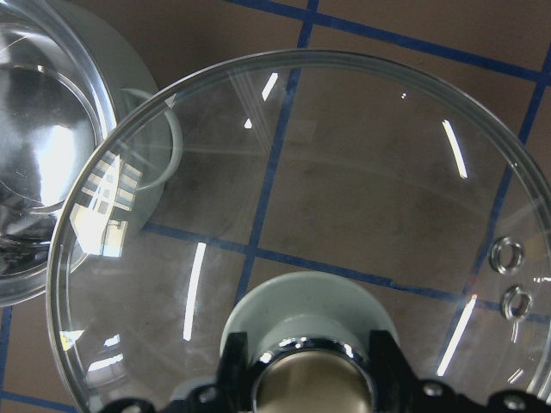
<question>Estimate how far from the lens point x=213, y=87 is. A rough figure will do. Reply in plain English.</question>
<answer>Point x=213, y=87 is at a depth of 197 millimetres.</answer>
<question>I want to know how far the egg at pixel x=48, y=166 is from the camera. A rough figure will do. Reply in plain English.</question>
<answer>There isn't an egg in this view.</answer>
